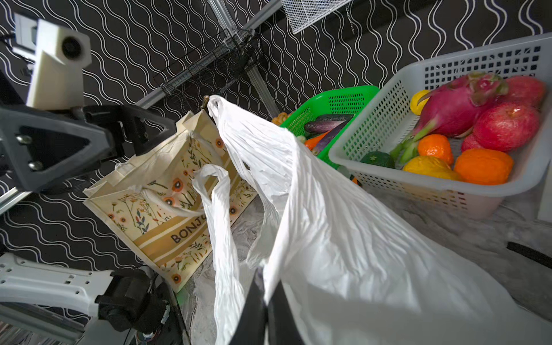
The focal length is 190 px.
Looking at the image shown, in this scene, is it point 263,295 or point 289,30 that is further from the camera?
point 289,30

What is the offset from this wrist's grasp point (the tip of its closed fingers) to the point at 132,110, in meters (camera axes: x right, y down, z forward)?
(-0.174, -0.120, 0.159)

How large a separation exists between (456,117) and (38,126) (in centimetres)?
51.8

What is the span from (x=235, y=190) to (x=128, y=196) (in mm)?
278

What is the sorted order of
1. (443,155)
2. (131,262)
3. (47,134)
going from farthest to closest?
(131,262) > (443,155) > (47,134)

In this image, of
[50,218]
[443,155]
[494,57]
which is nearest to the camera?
[443,155]

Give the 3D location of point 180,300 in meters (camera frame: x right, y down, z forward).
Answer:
(-0.210, 0.307, 0.475)

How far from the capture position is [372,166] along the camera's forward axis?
31.5 centimetres

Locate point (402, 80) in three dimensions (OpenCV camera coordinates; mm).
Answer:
(340, -203, 478)

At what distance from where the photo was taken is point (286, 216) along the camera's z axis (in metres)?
0.099

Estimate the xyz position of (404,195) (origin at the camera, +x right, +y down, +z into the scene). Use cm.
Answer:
(25.1, 4.8, 34.9)

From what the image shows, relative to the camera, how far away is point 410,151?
1.266 feet

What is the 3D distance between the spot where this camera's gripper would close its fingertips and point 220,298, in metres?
0.105

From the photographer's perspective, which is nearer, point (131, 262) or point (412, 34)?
point (412, 34)

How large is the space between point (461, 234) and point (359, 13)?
0.506 m

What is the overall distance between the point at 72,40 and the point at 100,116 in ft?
0.237

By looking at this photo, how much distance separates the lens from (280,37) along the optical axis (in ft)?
2.246

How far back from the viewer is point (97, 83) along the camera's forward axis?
0.563m

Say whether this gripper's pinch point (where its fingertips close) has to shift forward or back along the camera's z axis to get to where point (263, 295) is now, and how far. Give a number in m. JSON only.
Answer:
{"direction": "back", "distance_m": 0.021}

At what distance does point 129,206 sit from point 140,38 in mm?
518

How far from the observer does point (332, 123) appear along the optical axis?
61.7 cm

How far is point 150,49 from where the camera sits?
0.633 metres

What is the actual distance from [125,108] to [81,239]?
0.564 m

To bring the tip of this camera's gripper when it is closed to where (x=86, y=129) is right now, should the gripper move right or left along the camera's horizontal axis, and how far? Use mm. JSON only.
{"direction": "left", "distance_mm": 148}

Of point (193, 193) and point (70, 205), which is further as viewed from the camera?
point (70, 205)

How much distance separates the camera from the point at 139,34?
2.004ft

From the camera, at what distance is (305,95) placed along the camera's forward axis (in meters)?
0.777
